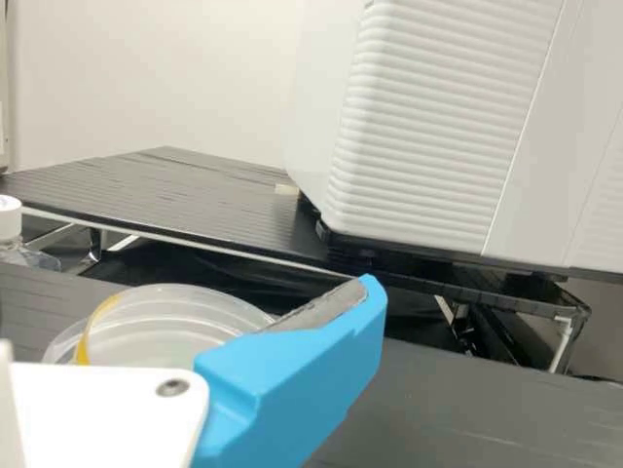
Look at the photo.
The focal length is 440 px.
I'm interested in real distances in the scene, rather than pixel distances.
Can you estimate how far the point at [375, 409] is from the point at [445, 418]?

Approx. 31 mm

If I'm looking through this camera, how far away is the point at [147, 27]?

Approx. 889 mm

Could you tell me how far apart the point at [409, 101] and the point at [597, 446] really are?

Approx. 217 mm

The point at [409, 101] closer than 400 mm to the lens?

Yes

nearer the camera? the point at [122, 121] or the point at [445, 418]

The point at [445, 418]

Along the viewing direction, how far away is the point at [375, 409]?

Approx. 189 mm

Where along the depth axis is the point at [597, 446], counting from the camera?

Approx. 192 mm

